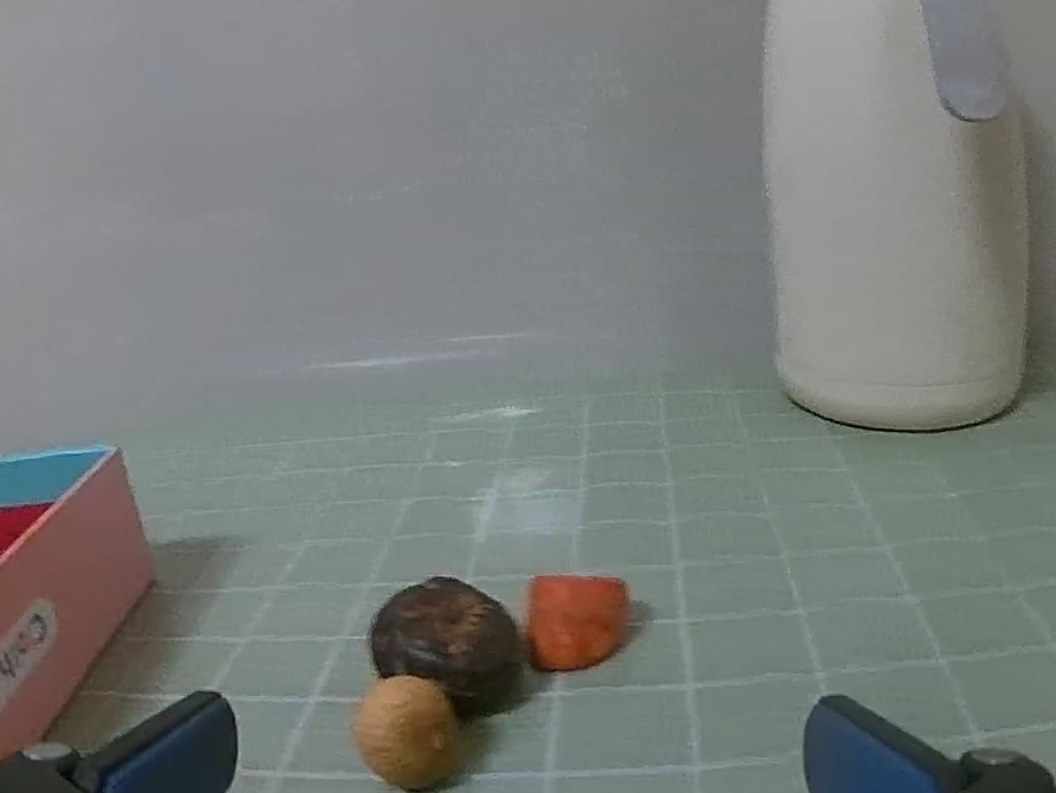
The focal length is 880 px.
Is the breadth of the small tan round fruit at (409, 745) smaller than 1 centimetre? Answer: No
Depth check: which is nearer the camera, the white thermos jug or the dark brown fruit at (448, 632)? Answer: dark brown fruit
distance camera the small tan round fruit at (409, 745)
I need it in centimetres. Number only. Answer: 20.4
